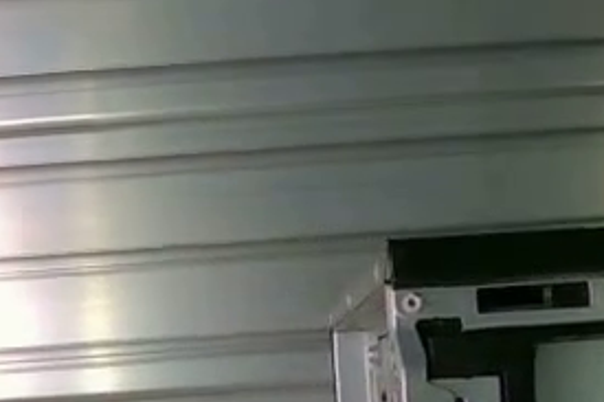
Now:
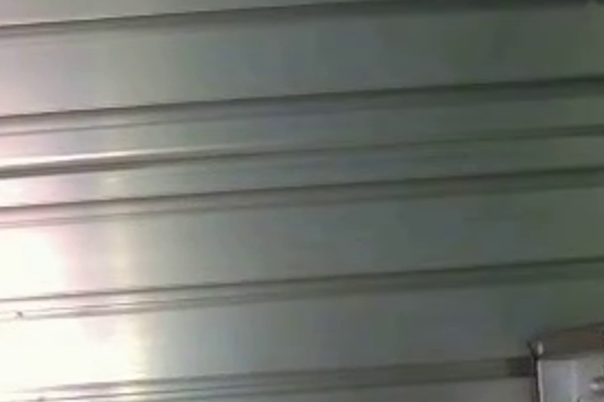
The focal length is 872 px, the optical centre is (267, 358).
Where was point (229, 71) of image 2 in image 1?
[34, 46]
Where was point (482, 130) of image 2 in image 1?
[285, 104]
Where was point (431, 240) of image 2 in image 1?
[233, 213]
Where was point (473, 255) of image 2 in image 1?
[275, 228]
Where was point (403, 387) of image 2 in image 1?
[203, 360]
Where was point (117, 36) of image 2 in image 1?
out of view
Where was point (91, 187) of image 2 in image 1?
out of view
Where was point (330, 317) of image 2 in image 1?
[131, 290]
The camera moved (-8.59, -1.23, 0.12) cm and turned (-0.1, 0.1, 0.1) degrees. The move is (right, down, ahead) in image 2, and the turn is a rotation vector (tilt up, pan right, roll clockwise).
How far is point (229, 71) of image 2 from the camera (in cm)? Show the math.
Match in image 1: (34, 46)
Lens distortion: small
Without the rotation = (34, 46) rotated by (0.1, -0.1, -0.1) degrees = (32, 45)
Disparity in x = 32 − 229 = -197 px
Pixels from centre = 32 − 267 = -235 px
Depth = (focal length × move right − pixels from centre × move ahead) ÷ disparity = (872 × (-8.59) − (-235) × 0.12) ÷ (-197) = (-7490.48 − (-28.2)) ÷ (-197) = -7462.28 ÷ (-197) = 37.9 cm
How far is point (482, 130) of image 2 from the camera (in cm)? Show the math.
Match in image 1: (285, 104)
Lens distortion: small
Without the rotation = (285, 104) rotated by (0.1, -0.1, -0.1) degrees = (283, 102)
Disparity in x = 283 − 482 = -199 px
Pixels from centre = 283 − 267 = 16 px
Depth = (focal length × move right − pixels from centre × move ahead) ÷ disparity = (872 × (-8.59) − 16 × 0.12) ÷ (-199) = (-7490.48 − 1.92) ÷ (-199) = -7492.4 ÷ (-199) = 37.7 cm
